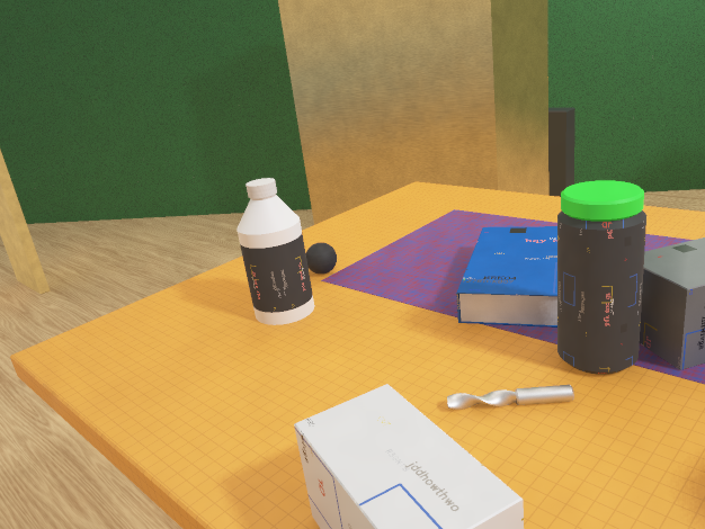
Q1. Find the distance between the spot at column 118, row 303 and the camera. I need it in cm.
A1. roughly 241.3 centimeters

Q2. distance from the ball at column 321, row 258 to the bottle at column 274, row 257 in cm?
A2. roughly 12.5 centimeters

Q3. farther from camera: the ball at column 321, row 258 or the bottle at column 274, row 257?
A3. the ball

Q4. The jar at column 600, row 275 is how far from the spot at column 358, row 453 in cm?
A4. roughly 23.6 centimeters

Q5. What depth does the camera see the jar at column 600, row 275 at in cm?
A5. roughly 44.0 centimeters

